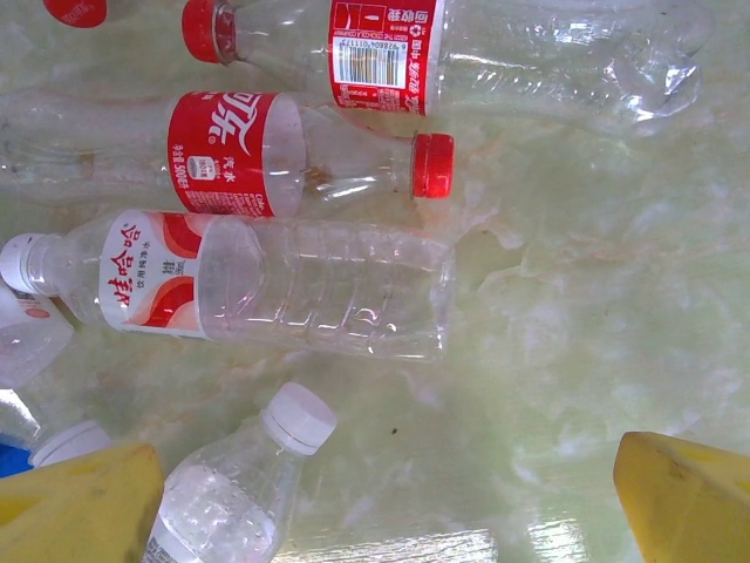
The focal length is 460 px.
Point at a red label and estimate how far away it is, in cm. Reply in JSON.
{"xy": [217, 128], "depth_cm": 20.1}
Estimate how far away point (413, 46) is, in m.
0.197
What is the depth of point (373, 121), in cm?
25.7
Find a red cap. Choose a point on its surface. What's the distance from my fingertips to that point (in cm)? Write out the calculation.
Where the fingertips would meet: at (386, 461), depth ≈ 9.3 cm
Red cap: at (434, 149), depth ≈ 20.8 cm
Forward = object depth − fingertip depth = 20.8 − 9.3 = 11.5 cm
Right of the fingertips ≈ 2.4 cm
Down from the fingertips ≈ -9.7 cm
Total distance = √(forward² + right² + down²) = √(11.5² + 2.4² + (-9.7)²) = 15.2 cm
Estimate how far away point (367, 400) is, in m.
0.245
